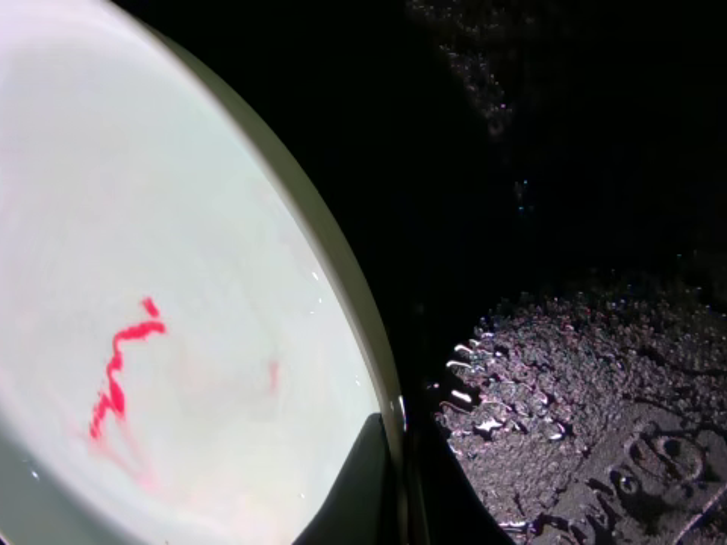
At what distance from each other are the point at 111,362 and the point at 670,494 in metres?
0.143

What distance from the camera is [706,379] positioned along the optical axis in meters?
0.095

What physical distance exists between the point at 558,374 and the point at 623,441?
0.021 metres

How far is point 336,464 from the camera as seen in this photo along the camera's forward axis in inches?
4.45

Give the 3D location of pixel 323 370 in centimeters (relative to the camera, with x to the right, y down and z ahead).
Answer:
(-0.8, 2.1, 10.6)

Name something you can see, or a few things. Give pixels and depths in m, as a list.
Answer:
- plate [134, 258]: 0.121 m
- wet tray [633, 303]: 0.096 m

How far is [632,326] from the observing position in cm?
9.7

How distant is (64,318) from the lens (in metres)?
0.140

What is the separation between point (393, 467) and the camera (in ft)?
0.248

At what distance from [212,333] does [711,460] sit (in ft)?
0.373

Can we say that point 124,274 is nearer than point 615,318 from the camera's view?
No

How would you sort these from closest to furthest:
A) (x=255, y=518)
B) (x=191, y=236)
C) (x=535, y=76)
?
(x=535, y=76) → (x=191, y=236) → (x=255, y=518)

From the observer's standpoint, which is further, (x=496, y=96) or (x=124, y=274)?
(x=124, y=274)

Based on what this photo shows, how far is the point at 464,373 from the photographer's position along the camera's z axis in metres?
0.116

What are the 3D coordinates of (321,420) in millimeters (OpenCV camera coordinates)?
(-9, 33, 111)

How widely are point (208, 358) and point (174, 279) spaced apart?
0.021 meters

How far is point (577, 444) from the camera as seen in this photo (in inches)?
4.37

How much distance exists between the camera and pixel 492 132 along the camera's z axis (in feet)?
0.311
